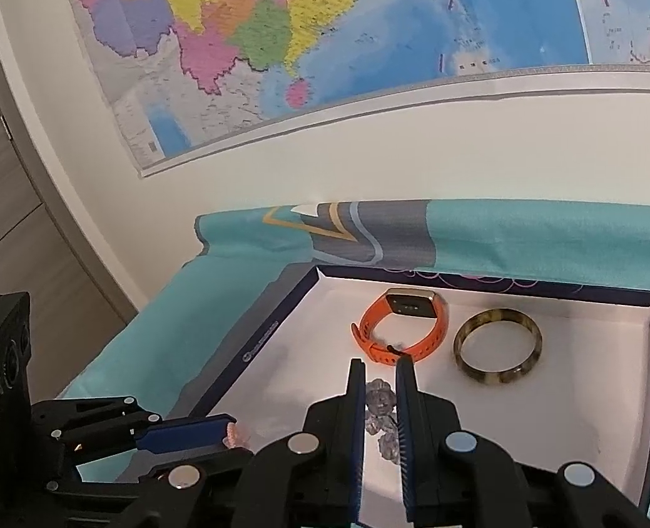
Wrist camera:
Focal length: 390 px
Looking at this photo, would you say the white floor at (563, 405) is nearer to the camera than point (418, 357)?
yes
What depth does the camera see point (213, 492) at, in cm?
The depth is 6.6 centimetres.
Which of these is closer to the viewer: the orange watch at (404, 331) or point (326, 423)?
That's point (326, 423).
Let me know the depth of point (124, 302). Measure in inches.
Depth: 55.1 inches.
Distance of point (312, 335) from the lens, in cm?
Approximately 33.4 centimetres.
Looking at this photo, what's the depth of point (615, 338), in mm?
About 195 millimetres from the camera.
